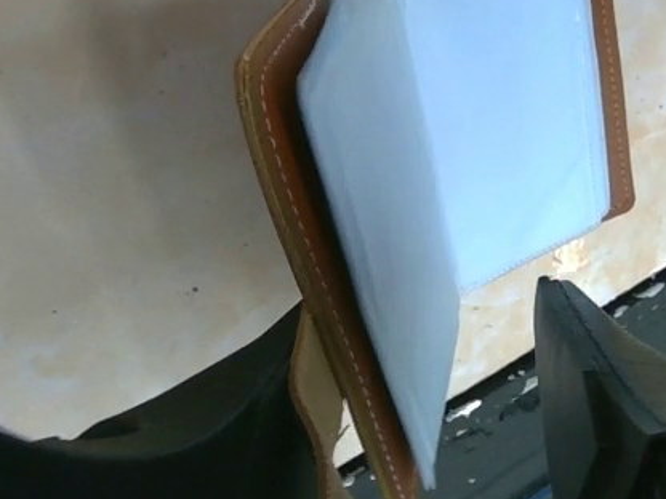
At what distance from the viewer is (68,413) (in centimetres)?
17.3

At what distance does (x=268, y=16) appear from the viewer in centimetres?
15.6

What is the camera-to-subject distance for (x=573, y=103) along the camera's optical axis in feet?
0.626

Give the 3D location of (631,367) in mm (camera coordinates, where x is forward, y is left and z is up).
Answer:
(96, -43, -17)

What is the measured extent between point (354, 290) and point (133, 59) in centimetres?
7.1

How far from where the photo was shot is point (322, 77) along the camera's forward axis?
10.5 cm

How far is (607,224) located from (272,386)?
0.590ft

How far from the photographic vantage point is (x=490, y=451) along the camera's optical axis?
248mm

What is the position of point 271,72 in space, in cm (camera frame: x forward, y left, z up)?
(10.1, 0.8, 2.5)

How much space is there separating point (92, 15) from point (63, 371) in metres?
0.079

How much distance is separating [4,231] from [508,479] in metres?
0.192

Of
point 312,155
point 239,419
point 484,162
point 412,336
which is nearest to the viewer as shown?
point 239,419

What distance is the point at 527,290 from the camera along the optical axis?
22.8cm

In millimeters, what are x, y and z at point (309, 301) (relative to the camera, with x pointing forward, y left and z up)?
(115, 3, -8)

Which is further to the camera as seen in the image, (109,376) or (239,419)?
(109,376)

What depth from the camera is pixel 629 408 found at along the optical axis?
0.081m

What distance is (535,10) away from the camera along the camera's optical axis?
0.174 metres

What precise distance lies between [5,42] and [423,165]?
0.298 feet

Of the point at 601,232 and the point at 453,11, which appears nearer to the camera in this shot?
the point at 453,11

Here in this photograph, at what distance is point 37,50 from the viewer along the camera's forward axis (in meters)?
0.141

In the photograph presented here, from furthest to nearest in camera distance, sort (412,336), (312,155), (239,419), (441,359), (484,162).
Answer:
(484,162) > (441,359) > (412,336) > (312,155) > (239,419)

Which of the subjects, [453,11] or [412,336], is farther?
[453,11]

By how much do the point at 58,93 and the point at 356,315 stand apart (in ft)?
0.249
